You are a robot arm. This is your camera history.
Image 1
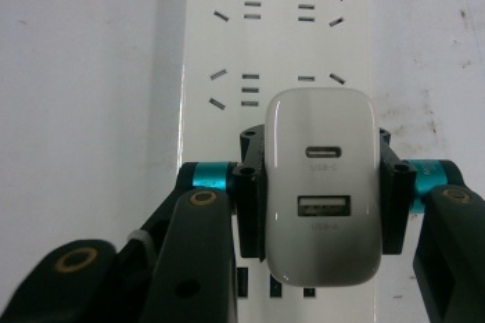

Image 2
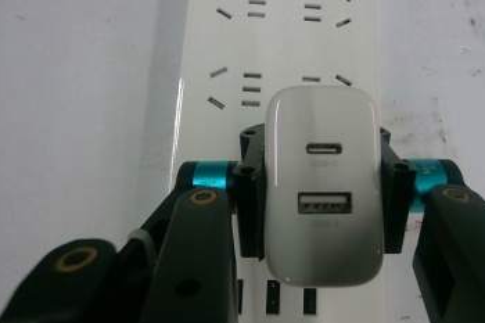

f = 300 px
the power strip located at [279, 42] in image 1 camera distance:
138 millimeters
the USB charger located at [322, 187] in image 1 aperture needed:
33 millimeters
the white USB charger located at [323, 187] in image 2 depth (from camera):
86 millimeters
